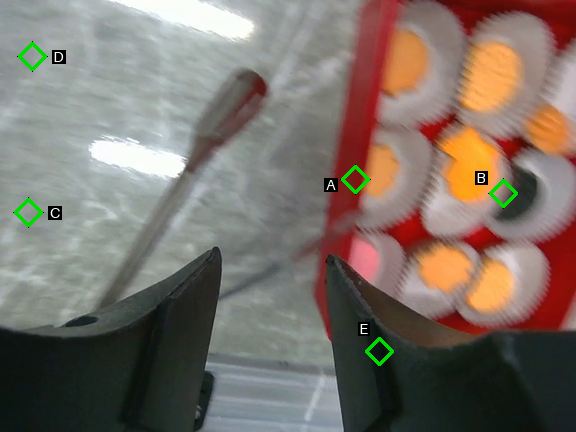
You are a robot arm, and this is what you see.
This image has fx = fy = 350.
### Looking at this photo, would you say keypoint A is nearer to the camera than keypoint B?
yes

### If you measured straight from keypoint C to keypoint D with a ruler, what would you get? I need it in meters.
0.110 m

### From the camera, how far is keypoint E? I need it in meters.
0.065 m

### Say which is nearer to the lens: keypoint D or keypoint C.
keypoint D

